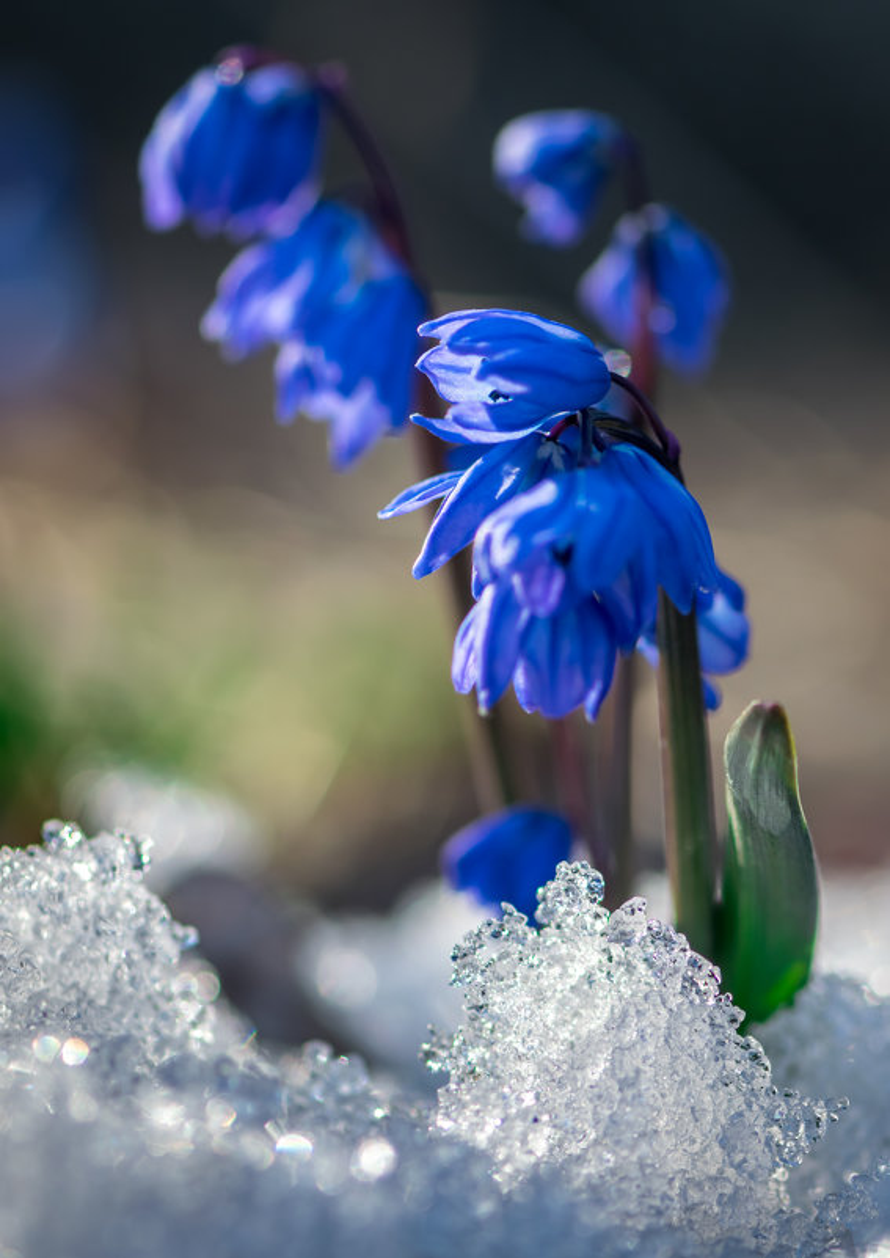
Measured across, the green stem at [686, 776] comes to 0.004 m.
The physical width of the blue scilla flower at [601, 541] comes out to 0.017 m.
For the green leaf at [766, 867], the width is 0.008 m.
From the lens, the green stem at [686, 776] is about 0.163 m away.
